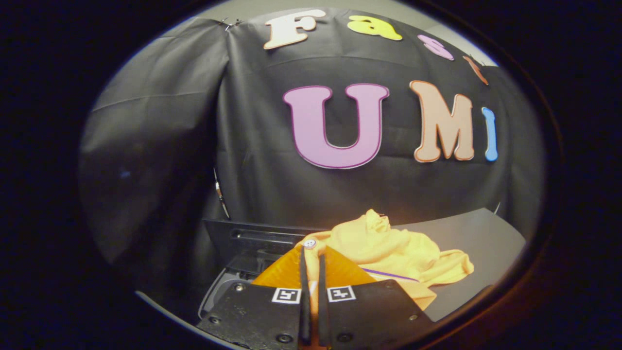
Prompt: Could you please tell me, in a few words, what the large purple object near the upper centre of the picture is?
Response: A decorative letter U

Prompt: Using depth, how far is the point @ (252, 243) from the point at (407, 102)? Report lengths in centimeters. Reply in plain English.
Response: Estimated: 58.9 cm.

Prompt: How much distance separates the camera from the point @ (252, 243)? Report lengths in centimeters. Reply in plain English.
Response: Roughly 29.8 cm.

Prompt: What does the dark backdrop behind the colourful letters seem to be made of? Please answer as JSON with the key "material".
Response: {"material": "fabric"}

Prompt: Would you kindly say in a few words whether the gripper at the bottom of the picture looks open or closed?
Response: Nearly closed

